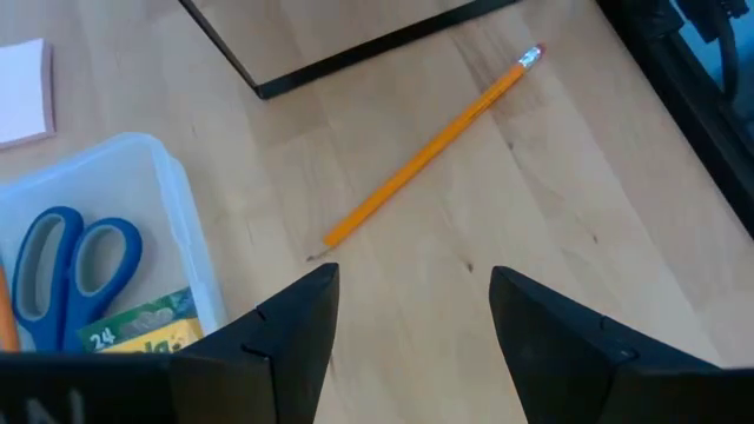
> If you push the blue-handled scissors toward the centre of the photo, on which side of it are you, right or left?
left
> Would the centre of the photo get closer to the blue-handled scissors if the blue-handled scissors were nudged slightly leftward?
no
